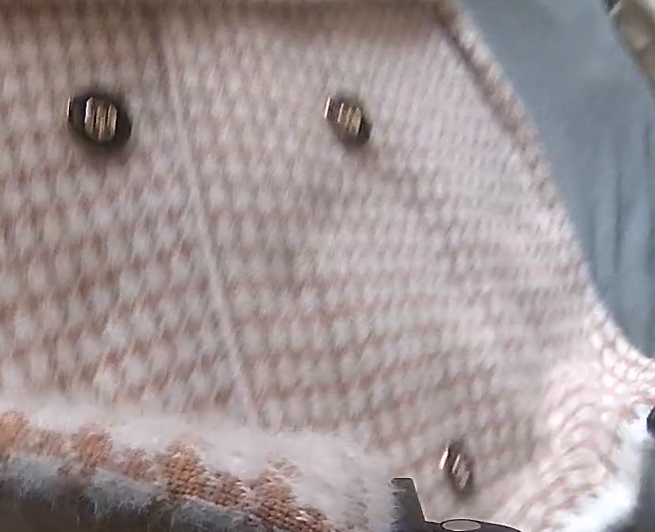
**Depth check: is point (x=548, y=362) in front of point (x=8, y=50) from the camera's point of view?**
no

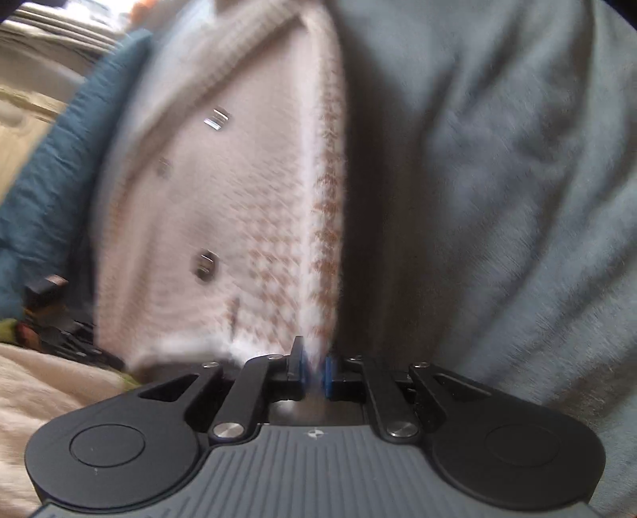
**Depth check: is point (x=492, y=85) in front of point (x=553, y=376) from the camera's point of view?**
no

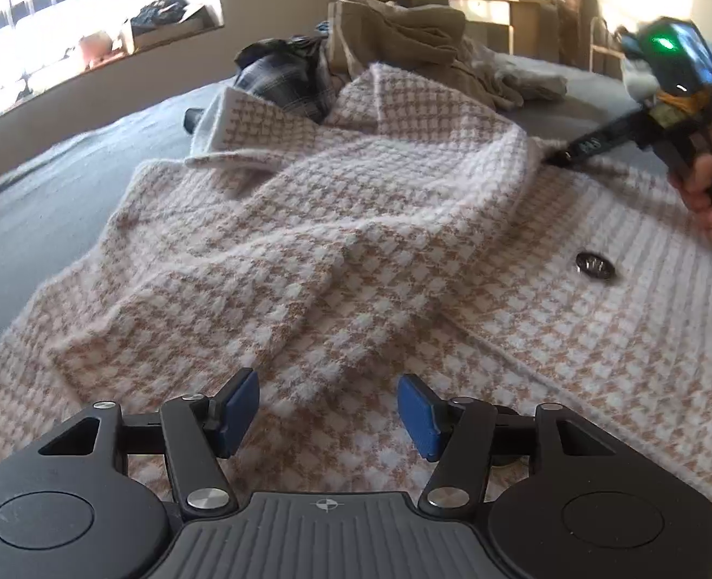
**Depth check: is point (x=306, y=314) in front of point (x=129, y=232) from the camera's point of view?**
yes

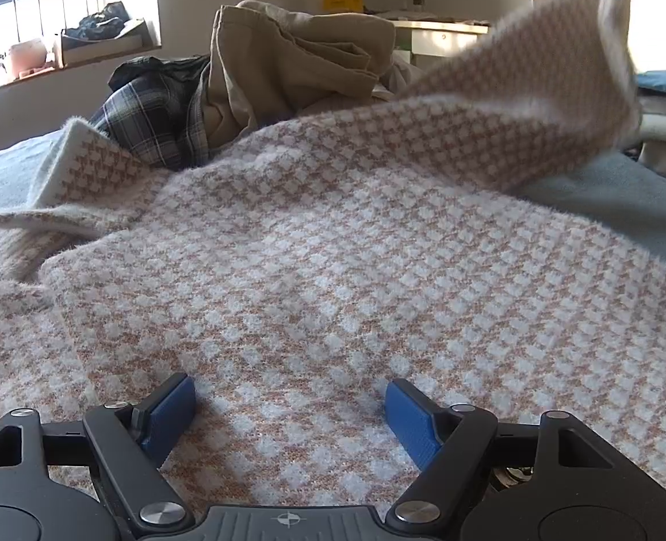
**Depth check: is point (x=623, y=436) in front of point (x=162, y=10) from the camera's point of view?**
yes

